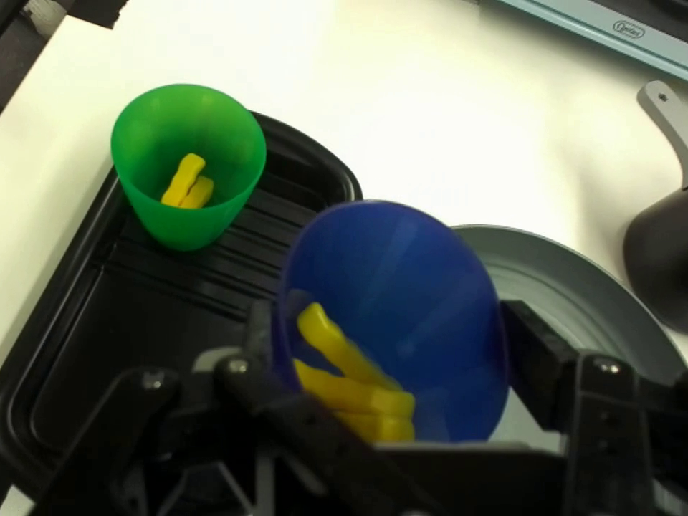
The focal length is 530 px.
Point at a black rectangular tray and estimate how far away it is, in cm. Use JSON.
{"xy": [142, 303], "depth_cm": 31.1}
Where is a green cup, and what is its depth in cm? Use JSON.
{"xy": [184, 119], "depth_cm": 29.7}
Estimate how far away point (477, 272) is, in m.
0.164
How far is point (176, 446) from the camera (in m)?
0.112
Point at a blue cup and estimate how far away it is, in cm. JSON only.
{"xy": [382, 264], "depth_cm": 18.4}
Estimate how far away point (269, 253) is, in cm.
33.9
